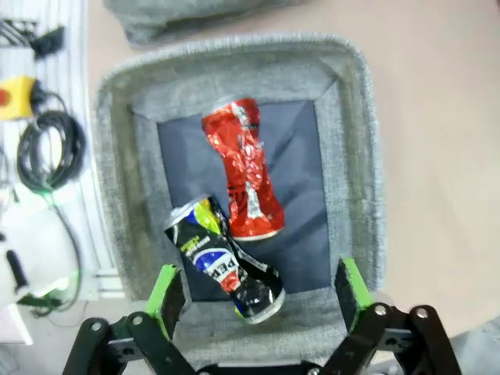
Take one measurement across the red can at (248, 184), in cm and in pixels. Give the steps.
Physical size ~ 12.4 cm
Opposite edges: (226, 104), (263, 237)
Apparent size = sqrt((263 - 226)**2 + (237 - 104)**2) = 138 px
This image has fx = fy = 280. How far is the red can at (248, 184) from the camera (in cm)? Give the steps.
Distance from the camera = focal length * physical size / apparent size = 280 * 12.4 / 138 = 25.2 cm
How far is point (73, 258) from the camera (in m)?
0.431
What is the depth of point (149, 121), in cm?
27.3
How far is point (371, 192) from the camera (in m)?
0.217
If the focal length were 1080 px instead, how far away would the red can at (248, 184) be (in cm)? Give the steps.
Distance from the camera = focal length * physical size / apparent size = 1080 * 12.4 / 138 = 97.0 cm
